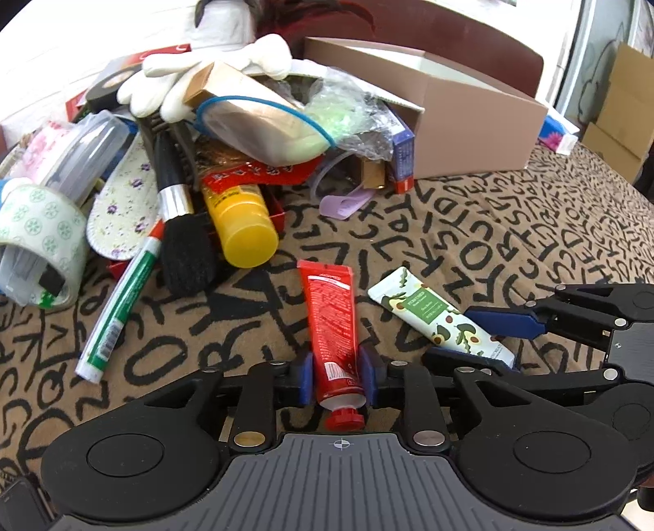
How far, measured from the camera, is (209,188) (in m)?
0.193

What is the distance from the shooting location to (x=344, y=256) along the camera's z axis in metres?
0.222

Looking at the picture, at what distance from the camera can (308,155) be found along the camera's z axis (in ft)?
0.641

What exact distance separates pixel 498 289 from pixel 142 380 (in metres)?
0.250

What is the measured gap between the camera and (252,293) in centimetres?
18.6

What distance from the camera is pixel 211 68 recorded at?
0.444ft

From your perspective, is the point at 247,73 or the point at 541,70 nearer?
the point at 247,73

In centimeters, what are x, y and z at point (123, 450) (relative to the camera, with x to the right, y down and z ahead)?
(-4.8, 3.9, 4.7)

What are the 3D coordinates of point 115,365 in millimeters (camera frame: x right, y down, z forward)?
(-128, 51, 136)

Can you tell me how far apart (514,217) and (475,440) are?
30.9 cm

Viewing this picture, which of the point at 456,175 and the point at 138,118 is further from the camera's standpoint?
the point at 456,175

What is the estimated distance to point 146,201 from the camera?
0.183 metres

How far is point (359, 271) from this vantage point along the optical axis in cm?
21.4

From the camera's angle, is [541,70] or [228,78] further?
[541,70]

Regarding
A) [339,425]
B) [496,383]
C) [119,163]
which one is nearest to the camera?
[496,383]

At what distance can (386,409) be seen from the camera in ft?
0.466

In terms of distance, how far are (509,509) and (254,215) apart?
173 mm

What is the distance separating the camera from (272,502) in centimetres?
4.2

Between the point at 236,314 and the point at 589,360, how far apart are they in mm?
263

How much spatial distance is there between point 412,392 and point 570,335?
123 mm

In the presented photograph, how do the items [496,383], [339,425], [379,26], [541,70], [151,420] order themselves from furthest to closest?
1. [541,70]
2. [379,26]
3. [339,425]
4. [496,383]
5. [151,420]

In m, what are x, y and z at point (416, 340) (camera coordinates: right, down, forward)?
(0.047, 0.039, 0.178)

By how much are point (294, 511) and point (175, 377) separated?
128 mm
